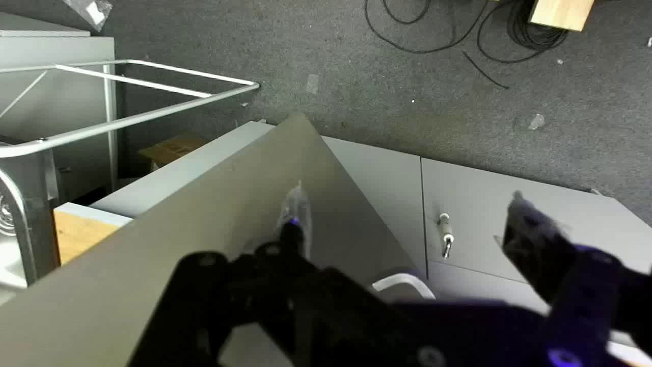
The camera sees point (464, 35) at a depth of 1.45 m.
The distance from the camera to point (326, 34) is 1.55 m.
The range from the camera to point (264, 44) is 1.62 m.
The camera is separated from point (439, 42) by 1.48 m.
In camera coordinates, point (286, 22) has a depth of 1.57 m.
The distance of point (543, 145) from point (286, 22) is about 1.18 m.
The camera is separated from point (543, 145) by 1.52 m.
